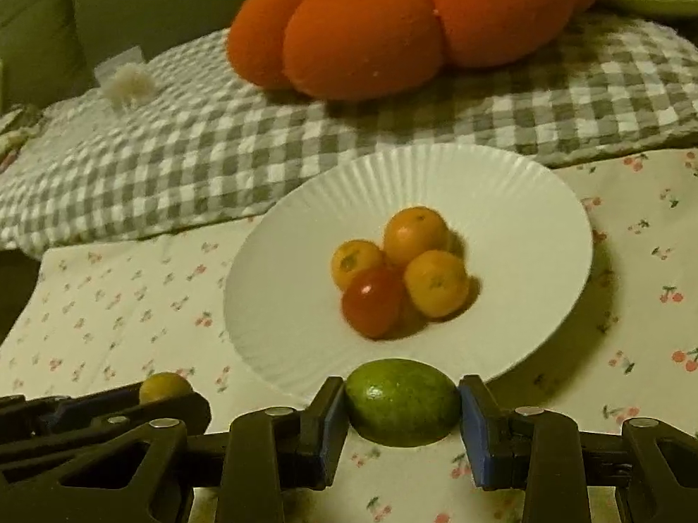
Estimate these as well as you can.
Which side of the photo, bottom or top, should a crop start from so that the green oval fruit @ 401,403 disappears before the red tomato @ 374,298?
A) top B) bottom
B
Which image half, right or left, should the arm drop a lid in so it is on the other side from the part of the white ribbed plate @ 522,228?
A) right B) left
B
